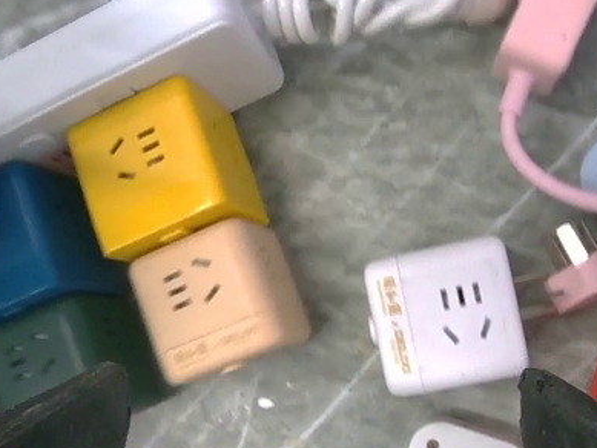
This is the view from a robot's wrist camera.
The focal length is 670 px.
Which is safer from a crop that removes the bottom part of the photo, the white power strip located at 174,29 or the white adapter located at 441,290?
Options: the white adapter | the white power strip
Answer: the white power strip
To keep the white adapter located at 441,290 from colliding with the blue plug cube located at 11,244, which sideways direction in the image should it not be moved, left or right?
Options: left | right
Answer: left
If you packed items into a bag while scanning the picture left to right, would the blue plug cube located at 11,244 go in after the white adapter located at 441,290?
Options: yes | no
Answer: no
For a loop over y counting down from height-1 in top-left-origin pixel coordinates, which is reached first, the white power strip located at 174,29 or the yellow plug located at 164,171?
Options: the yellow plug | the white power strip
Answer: the yellow plug
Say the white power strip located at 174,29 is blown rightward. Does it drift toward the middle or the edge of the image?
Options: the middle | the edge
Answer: the middle
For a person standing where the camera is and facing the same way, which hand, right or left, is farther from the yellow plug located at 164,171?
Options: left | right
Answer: right
